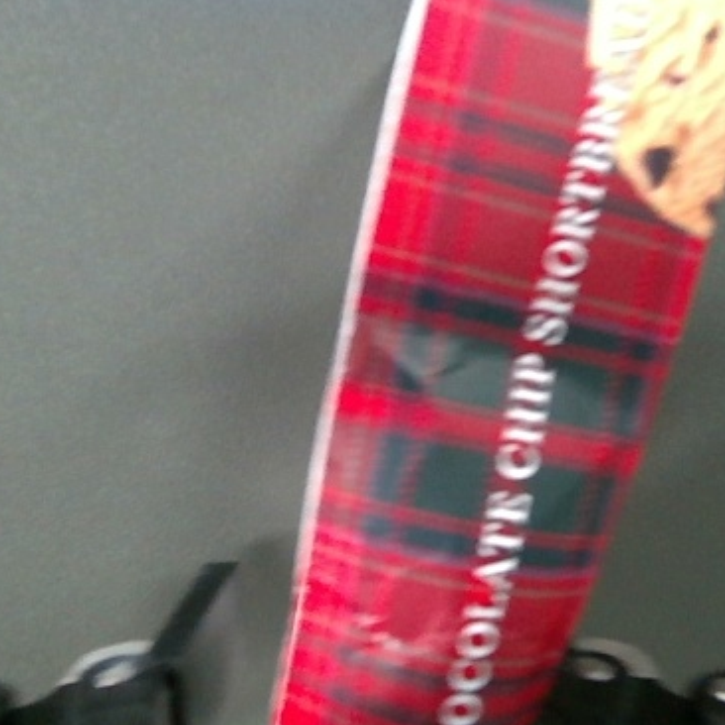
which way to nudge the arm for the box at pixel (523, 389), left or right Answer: right
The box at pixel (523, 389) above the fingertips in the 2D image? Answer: yes
